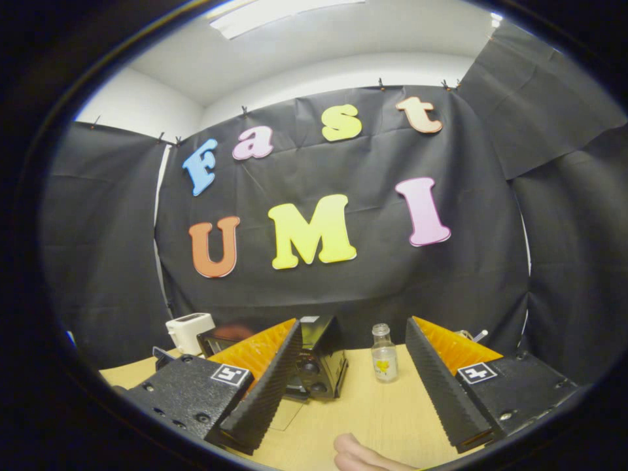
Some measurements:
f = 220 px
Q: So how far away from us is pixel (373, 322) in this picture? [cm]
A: approximately 72.8 cm
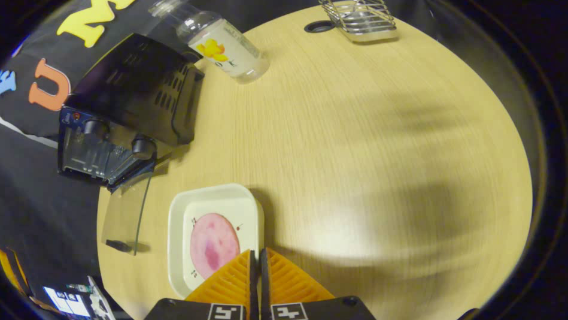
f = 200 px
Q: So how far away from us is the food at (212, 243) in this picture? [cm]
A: approximately 16.2 cm
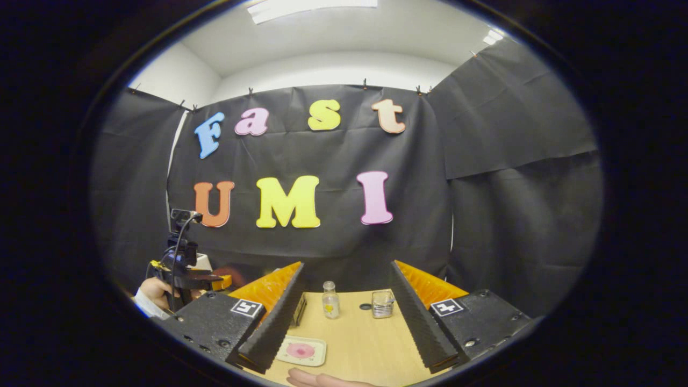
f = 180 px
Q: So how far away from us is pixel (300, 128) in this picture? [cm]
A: approximately 94.6 cm
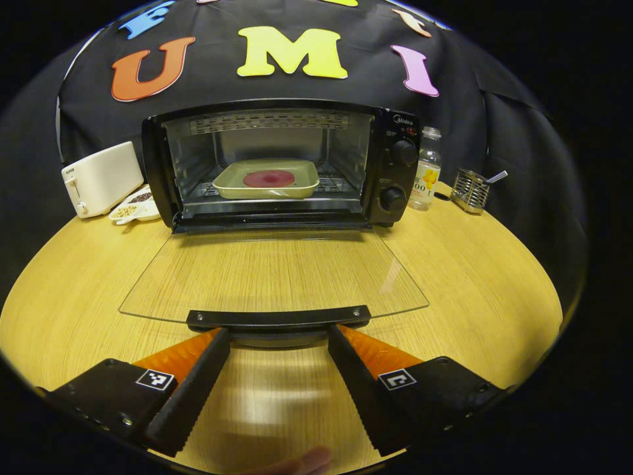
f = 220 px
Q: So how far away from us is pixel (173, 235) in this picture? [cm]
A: approximately 26.3 cm
